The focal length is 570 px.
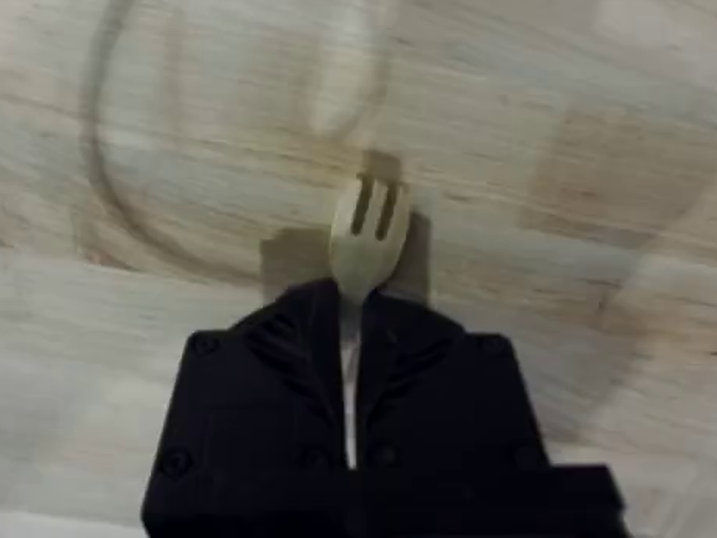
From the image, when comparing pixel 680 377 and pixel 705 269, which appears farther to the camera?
pixel 680 377

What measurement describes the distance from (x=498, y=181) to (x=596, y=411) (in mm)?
117

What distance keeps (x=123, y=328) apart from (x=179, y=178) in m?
0.067

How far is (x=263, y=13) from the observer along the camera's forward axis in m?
0.168

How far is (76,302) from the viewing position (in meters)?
0.210

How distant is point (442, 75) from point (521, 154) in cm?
3.8

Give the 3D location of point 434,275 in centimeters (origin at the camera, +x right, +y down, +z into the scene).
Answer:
(2.8, 0.3, 21.2)

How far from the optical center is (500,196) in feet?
0.651

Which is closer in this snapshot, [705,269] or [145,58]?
[145,58]

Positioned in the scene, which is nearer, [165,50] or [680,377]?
[165,50]

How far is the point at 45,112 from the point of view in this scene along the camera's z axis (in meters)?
0.178

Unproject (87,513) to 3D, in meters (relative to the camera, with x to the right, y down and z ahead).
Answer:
(-0.127, 0.115, 0.264)

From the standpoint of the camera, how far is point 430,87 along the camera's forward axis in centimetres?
18.0

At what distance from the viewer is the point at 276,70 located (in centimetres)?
17.6

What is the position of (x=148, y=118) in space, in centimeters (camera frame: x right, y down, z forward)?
(-6.7, -4.8, 18.0)

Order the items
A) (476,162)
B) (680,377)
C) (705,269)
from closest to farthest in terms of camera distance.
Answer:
(476,162) → (705,269) → (680,377)

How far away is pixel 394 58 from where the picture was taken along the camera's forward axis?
176mm

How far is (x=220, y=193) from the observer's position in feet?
0.633

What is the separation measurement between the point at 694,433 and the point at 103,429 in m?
0.256

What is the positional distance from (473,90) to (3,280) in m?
0.179

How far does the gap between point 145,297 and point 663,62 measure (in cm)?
19.3

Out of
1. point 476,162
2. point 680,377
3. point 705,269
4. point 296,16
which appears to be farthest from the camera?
point 680,377

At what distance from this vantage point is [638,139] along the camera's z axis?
191 millimetres
